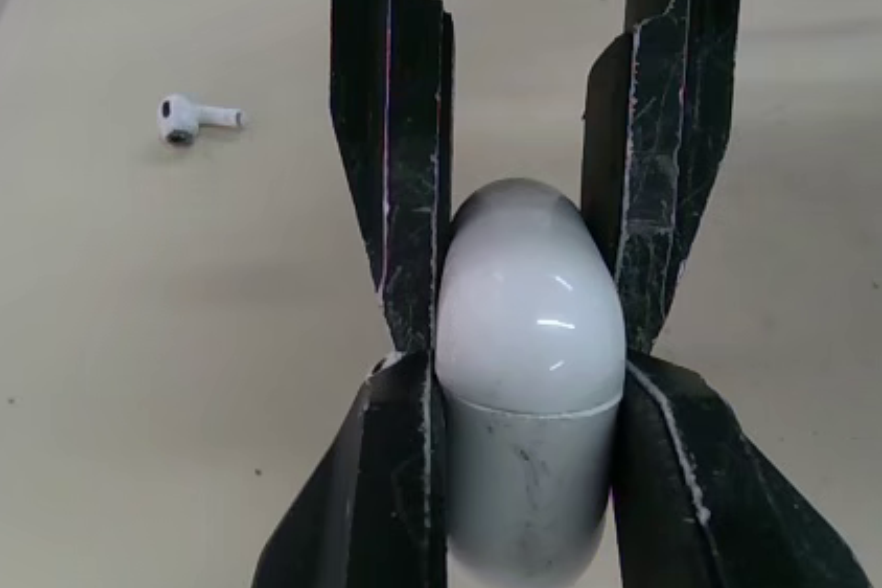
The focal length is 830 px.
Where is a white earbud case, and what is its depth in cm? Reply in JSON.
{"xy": [517, 492], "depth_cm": 8.1}
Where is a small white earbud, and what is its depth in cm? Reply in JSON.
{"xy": [197, 116], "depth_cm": 28.0}
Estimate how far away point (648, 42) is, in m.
0.096
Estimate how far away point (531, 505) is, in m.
0.081
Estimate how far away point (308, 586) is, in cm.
6.5
